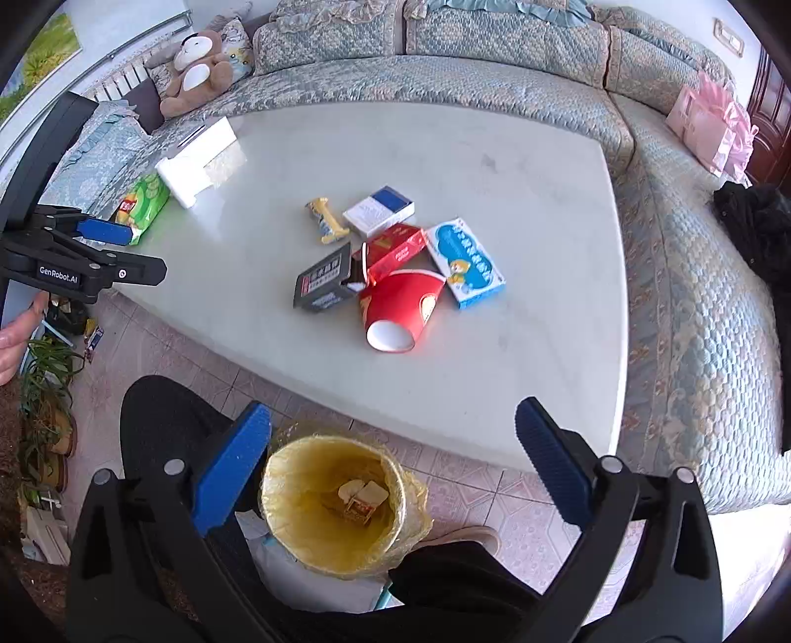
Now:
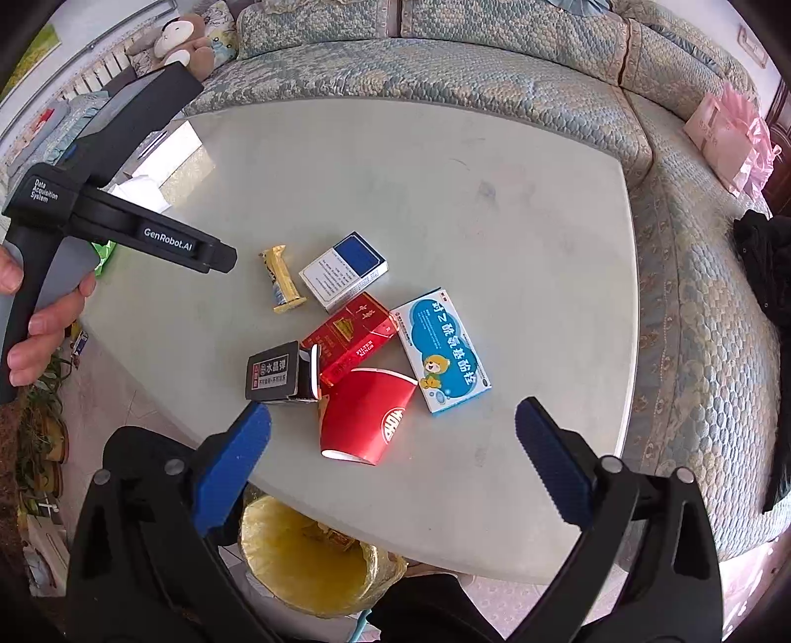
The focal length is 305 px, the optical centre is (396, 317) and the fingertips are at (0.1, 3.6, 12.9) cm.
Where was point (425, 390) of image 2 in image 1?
[452, 284]
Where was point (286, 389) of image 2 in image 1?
[339, 277]
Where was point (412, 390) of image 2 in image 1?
[441, 285]
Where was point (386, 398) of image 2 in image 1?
[422, 285]
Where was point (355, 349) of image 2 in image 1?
[394, 253]
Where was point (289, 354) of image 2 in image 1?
[342, 253]
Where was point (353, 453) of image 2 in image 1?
[397, 325]
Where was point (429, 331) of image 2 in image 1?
[452, 245]
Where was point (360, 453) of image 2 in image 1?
[403, 325]
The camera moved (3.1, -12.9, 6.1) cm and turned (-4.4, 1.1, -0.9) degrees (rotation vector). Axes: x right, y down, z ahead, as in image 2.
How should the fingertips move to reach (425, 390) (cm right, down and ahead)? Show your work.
Same point in image 1: (452, 284)
Lens distortion: small
Corrected for the turn = (452, 284) rotated by (4.4, -1.1, 0.9) degrees = (447, 261)
Shift in y = 261 − 390 = -129 px
Pixels from centre = 261 − 317 = -56 px
Depth = (focal length × move down − pixels from centre × move ahead) ÷ shift = (305 × (-12.9) − (-56) × 6.1) ÷ (-129) = (-3934.5 − (-341.6)) ÷ (-129) = -3592.9 ÷ (-129) = 27.9 cm
Right of the camera = (x − centre x) × depth ÷ focal length = (425 − 396) × 27.9 ÷ 305 = 2.7 cm
Down from the camera = (y − centre y) × depth ÷ focal length = (390 − 317) × 27.9 ÷ 305 = 6.7 cm
Offset = (right, down, depth) − fingertips = (2.7, 6.7, 27.9) − (0.1, 3.6, 12.9) = (2.6, 3.1, 15.0) cm
If I closed now, would that point be between the fingertips? no
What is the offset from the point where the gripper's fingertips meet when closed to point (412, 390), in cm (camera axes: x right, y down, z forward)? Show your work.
Same point in image 1: (441, 285)
Lens distortion: small
Corrected for the turn = (441, 285) rotated by (4.4, -1.1, 0.9) degrees = (436, 262)
Shift in y = 262 − 390 = -128 px
Pixels from centre = 262 − 317 = -55 px
Depth = (focal length × move down − pixels from centre × move ahead) ÷ shift = (305 × (-12.9) − (-55) × 6.1) ÷ (-128) = (-3934.5 − (-335.5)) ÷ (-128) = -3599 ÷ (-128) = 28.1 cm
Right of the camera = (x − centre x) × depth ÷ focal length = (412 − 396) × 28.1 ÷ 305 = 1.5 cm
Down from the camera = (y − centre y) × depth ÷ focal length = (390 − 317) × 28.1 ÷ 305 = 6.7 cm
Offset = (right, down, depth) − fingertips = (1.5, 6.7, 28.1) − (0.1, 3.6, 12.9) = (1.4, 3.1, 15.2) cm
If I closed now, would that point be between the fingertips? no
